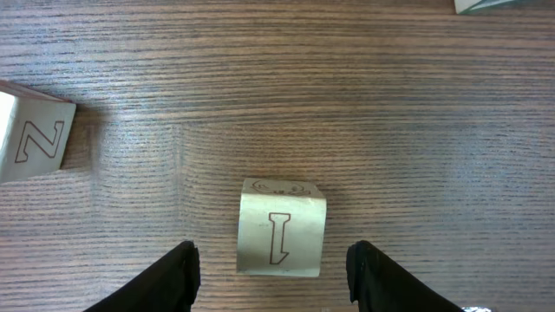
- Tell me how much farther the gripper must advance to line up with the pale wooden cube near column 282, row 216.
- 0.008 metres
